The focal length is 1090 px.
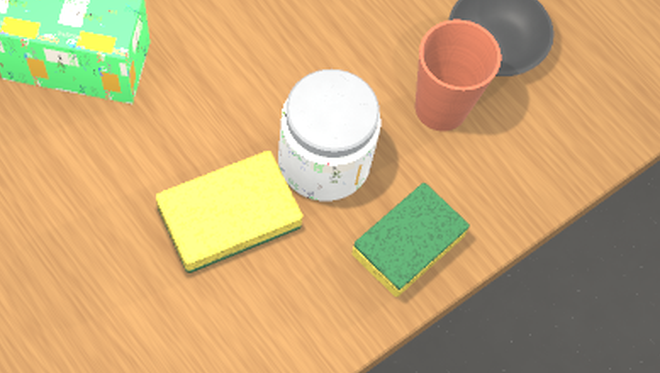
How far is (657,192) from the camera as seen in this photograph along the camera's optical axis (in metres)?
2.009

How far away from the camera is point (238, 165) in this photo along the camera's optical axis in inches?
37.23

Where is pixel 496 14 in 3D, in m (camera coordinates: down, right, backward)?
(-0.161, 0.156, -1.056)

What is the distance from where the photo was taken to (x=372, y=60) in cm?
103.1

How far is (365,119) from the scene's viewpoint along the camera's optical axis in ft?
2.932

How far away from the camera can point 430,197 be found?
3.109ft

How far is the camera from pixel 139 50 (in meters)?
0.979

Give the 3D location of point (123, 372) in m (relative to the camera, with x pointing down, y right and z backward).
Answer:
(0.153, -0.171, -0.885)

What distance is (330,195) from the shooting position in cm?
95.1

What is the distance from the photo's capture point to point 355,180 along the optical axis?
942 mm

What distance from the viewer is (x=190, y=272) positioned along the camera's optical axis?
924 millimetres

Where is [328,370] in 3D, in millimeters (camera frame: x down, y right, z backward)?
(153, -1, -901)
